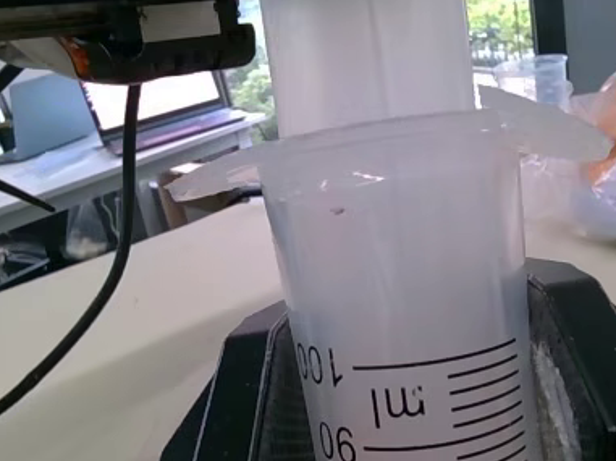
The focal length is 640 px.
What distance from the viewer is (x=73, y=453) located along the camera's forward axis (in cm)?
27.4

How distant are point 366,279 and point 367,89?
2.3 centimetres

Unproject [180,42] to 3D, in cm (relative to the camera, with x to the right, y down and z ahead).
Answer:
(-2.8, -4.0, 14.4)

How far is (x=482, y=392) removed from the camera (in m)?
0.075

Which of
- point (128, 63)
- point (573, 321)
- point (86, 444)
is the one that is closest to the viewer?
point (573, 321)

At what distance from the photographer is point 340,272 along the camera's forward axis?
0.249 ft

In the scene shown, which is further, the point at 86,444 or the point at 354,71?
the point at 86,444

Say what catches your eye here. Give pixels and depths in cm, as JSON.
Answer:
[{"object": "plunger", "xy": [364, 8], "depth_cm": 7.7}]

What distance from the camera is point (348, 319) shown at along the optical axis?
7.6 cm

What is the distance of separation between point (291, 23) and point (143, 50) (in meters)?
0.068

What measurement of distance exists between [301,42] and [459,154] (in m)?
0.024

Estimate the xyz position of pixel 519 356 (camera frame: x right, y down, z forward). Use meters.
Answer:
(0.027, 0.016, 0.078)

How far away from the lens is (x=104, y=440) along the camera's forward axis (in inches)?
11.04

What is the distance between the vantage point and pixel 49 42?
144 mm

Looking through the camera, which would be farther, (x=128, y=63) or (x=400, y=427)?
(x=128, y=63)

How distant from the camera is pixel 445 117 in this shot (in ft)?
0.240

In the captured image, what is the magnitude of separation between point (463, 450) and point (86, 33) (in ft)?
0.368

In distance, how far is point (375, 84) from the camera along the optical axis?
0.254 ft
